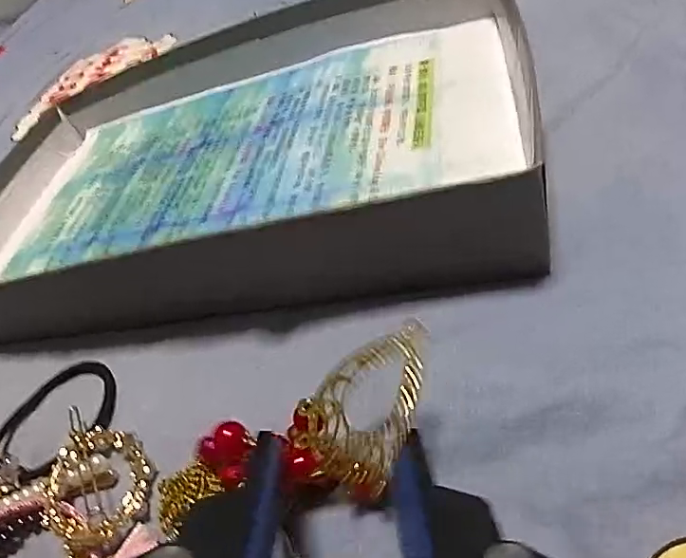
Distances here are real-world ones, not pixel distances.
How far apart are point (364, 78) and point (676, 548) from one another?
0.24m

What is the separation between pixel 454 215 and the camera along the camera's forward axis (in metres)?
0.15

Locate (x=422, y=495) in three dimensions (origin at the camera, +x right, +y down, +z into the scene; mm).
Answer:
(14, 37, 96)

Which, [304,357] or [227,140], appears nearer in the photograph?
[304,357]

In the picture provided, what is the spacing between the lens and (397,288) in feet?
0.55

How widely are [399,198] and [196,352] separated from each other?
0.276ft

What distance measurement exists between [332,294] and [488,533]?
98 mm

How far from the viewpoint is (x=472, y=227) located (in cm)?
14.8

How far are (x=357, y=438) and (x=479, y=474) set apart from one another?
0.099 feet

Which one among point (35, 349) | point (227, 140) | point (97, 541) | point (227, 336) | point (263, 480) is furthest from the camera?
point (227, 140)

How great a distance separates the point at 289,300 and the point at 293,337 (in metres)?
0.01

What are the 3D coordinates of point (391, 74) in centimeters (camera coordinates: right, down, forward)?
(2.4, -9.9, 27.1)

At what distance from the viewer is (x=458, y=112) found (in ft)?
0.74

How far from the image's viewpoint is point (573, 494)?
4.34 inches

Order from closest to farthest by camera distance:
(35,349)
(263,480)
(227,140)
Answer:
(263,480)
(35,349)
(227,140)

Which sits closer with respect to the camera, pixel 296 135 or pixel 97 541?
pixel 97 541

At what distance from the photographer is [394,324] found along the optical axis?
0.528 ft

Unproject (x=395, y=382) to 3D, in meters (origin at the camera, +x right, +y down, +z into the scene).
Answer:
(0.013, 0.026, 0.146)

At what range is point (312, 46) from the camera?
30.9cm

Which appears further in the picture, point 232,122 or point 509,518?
point 232,122

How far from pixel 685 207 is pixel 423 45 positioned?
0.17 metres

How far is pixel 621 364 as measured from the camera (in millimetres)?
127

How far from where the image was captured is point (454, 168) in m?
0.20
